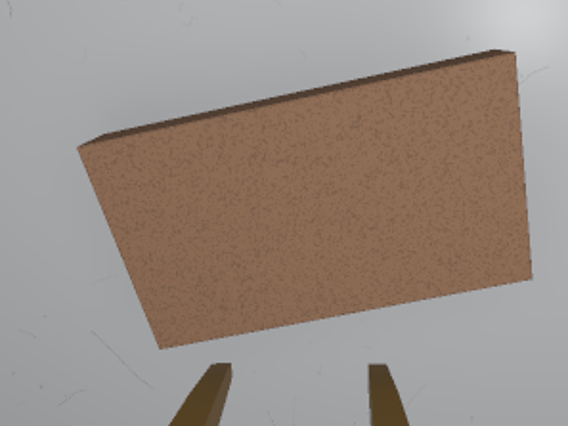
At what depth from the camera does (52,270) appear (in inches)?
10.64

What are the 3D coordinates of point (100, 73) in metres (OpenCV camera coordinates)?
(-0.077, -0.060, 0.234)

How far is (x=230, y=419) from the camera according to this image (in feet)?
0.965

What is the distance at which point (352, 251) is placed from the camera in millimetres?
220

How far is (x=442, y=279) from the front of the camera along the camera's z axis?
0.220 m

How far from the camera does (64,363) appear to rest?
0.290 metres

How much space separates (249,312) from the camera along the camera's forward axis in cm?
23.5

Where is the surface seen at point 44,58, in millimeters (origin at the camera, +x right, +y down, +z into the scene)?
(-100, -66, 234)

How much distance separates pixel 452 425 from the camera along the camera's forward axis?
0.282 metres

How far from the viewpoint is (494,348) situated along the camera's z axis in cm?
26.2
